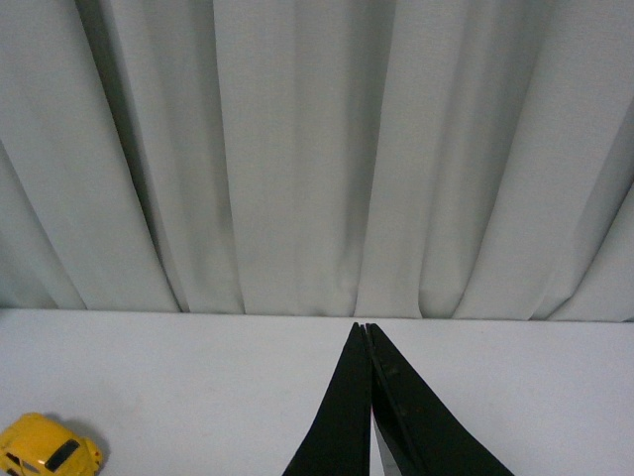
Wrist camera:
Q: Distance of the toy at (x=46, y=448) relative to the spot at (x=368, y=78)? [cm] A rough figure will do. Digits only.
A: 41
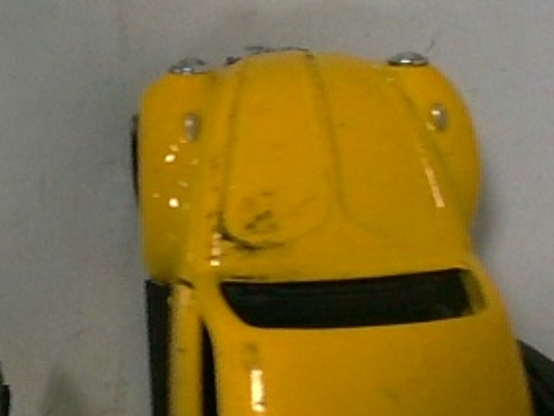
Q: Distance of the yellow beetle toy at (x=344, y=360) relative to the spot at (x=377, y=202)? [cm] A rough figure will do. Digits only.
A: 2
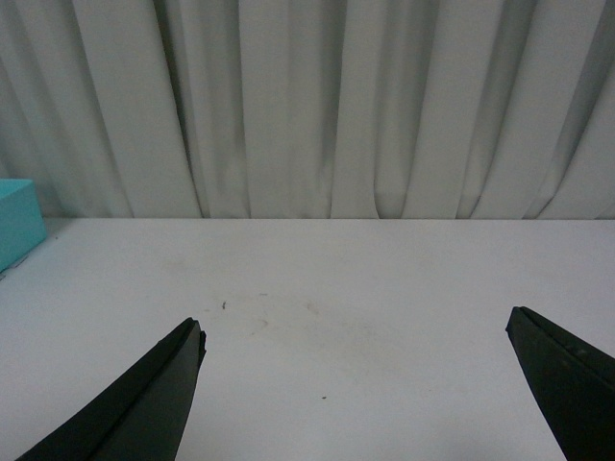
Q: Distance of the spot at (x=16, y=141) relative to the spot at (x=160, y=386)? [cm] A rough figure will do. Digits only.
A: 69
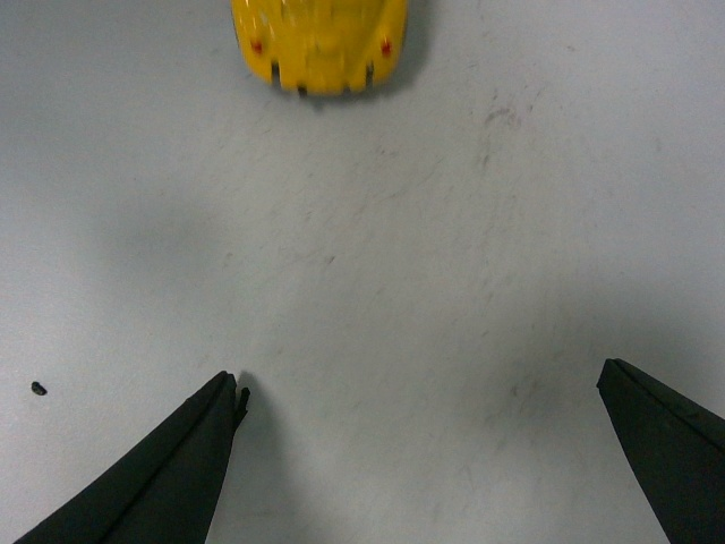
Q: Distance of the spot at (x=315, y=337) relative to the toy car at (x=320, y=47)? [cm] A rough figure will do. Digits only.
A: 7
